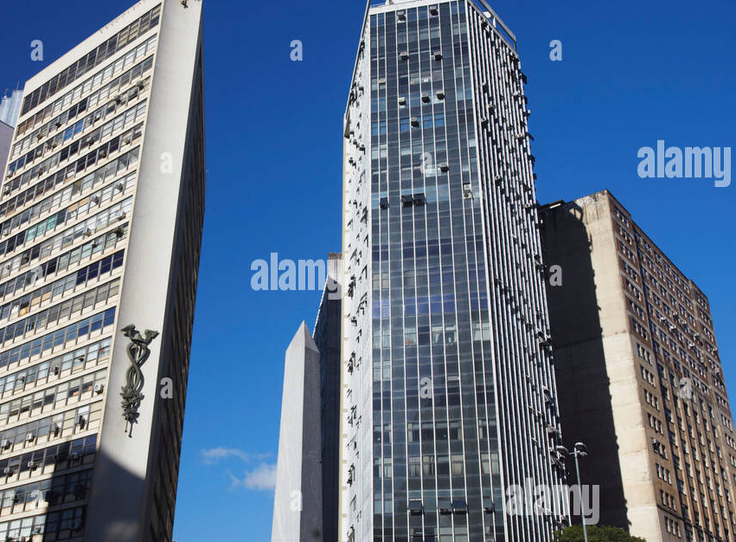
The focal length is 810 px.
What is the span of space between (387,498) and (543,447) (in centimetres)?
1629

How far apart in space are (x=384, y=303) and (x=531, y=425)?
657 inches

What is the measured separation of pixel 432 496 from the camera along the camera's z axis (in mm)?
64283

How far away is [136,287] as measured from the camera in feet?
169

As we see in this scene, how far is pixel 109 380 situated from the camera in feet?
155

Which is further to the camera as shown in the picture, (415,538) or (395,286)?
(395,286)

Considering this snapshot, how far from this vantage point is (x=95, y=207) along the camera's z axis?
186ft

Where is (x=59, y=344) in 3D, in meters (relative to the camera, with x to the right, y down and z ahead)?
(-20.15, 4.74, 51.61)

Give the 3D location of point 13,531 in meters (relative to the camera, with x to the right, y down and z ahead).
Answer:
(-20.50, 15.03, 44.93)

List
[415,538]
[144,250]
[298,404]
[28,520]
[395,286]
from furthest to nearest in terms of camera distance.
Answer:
[395,286], [415,538], [144,250], [28,520], [298,404]

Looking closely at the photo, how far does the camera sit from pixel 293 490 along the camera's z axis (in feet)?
97.1

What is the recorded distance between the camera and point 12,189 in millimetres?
64599

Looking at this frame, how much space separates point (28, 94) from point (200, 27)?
17.5m

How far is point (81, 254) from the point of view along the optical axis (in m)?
55.0

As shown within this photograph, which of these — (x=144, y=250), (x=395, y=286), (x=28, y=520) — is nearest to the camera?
(x=28, y=520)

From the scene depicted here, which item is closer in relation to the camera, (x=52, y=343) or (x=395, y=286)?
(x=52, y=343)

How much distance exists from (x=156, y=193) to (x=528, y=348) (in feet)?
125

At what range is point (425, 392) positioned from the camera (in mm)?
68836

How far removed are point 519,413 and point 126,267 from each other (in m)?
36.7

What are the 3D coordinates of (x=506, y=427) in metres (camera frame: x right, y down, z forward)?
(11.40, 12.93, 67.93)

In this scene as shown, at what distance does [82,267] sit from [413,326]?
1177 inches

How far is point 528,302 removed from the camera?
263 ft

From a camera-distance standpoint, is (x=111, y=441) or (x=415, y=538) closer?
(x=111, y=441)
